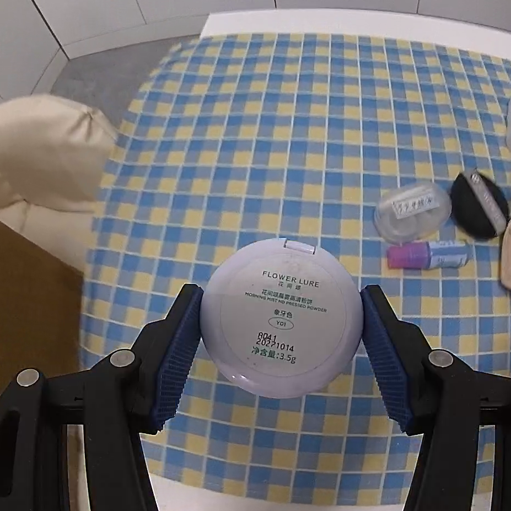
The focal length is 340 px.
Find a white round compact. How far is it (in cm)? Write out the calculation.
Position in the image: (282, 313)
Edge pixels: (202, 299), (360, 338)
Size in the image = sqrt((360 - 202)**2 + (338 - 299)**2) = 163 px
Physical size ~ 5.4 cm
Depth = focal length * physical size / size in the image = 340 * 5.4 / 163 = 11.3 cm
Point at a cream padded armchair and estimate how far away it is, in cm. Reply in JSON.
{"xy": [28, 159], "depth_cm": 25.5}
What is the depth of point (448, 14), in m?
0.88
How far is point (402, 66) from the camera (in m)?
0.30
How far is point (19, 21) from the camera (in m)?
0.79
